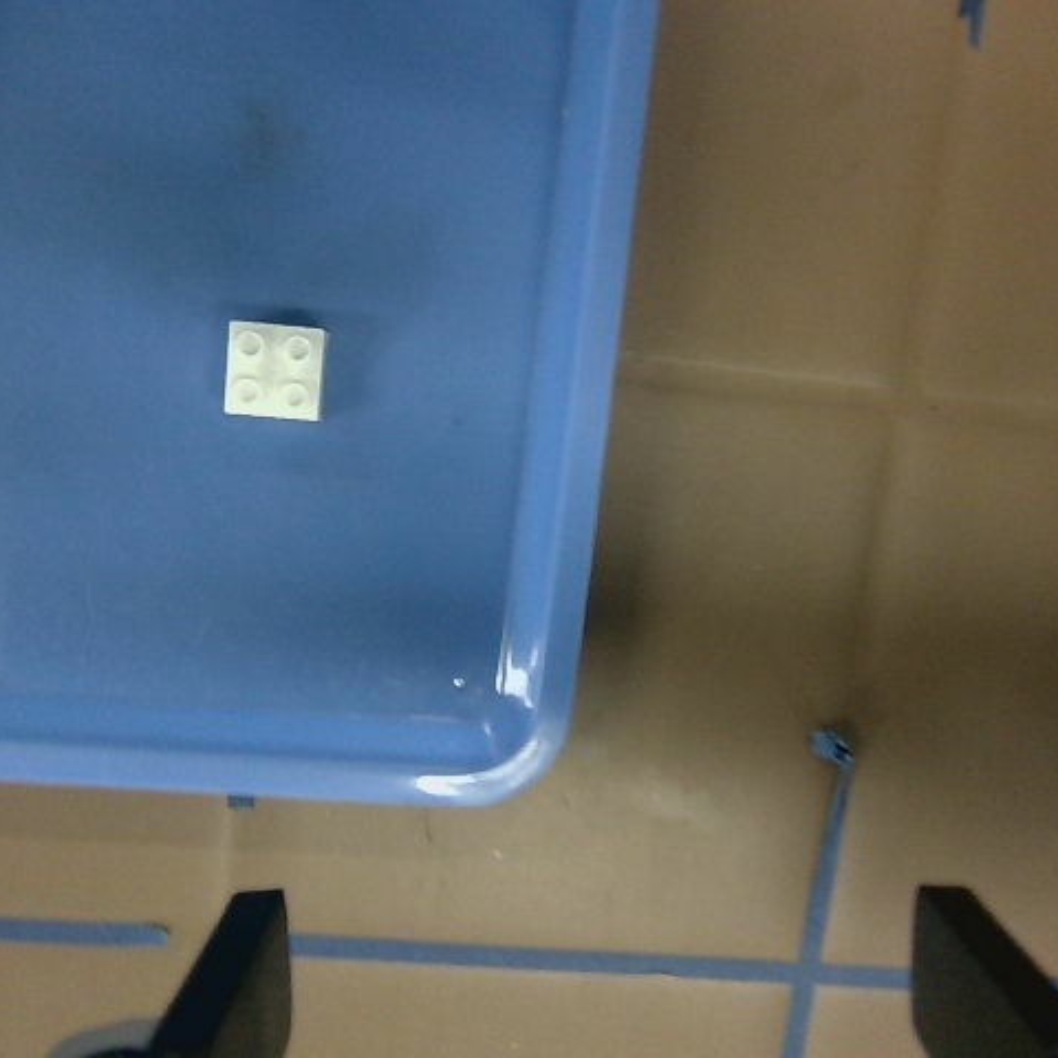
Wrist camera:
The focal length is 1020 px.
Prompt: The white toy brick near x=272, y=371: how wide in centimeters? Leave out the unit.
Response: 3.3

